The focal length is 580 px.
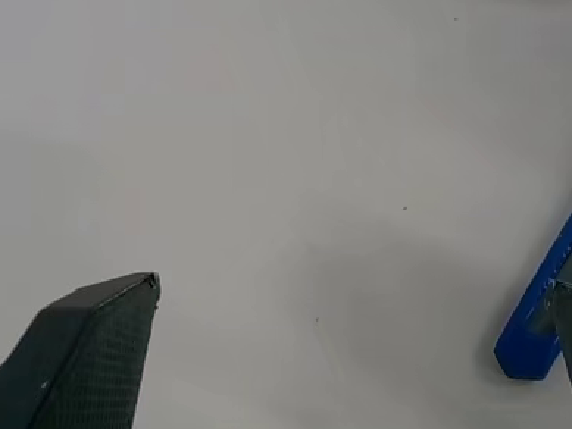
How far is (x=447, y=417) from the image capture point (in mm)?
132

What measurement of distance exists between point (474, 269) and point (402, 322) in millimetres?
26

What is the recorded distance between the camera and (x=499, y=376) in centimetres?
13.6

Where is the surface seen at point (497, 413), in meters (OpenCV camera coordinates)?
(0.049, 0.046, 0.130)

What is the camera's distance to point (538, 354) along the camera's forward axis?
0.445ft

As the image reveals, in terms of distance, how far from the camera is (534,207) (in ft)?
0.548

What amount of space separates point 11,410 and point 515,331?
11.9 centimetres

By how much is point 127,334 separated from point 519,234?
11.9 centimetres

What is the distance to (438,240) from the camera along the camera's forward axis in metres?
0.167

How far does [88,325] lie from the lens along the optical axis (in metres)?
0.073

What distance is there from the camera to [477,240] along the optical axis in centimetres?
16.4

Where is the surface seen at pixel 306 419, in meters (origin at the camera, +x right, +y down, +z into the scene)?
(0.005, 0.050, 0.138)

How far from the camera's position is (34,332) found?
0.234 feet

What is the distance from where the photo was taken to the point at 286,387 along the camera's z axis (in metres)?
0.144

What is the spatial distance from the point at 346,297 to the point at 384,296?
11 mm

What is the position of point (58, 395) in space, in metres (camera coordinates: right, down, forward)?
(-0.025, 0.020, 0.063)
